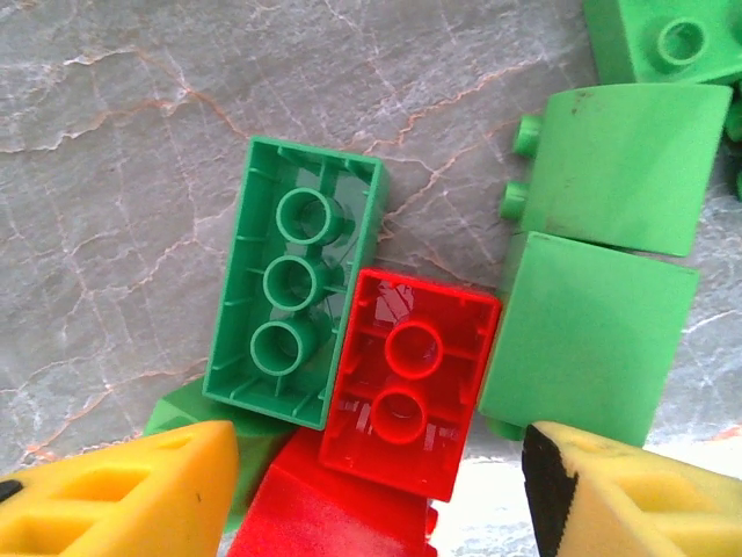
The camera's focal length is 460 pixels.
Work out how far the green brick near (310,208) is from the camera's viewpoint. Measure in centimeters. The distance from the camera to the green brick near (310,208) is 11.7 cm.
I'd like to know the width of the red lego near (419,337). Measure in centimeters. The span of the red lego near (419,337) from edge to edge is 3.1 cm.
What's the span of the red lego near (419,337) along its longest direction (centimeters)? At its longest, the red lego near (419,337) measures roughly 4.6 cm.
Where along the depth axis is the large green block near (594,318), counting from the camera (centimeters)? The camera sees the large green block near (594,318) at a depth of 9.0 cm.
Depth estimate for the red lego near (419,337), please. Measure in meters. The depth of the red lego near (419,337) is 0.107 m.
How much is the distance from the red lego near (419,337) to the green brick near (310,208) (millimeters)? Going straight from the red lego near (419,337) to the green brick near (310,208) covers 43 mm.
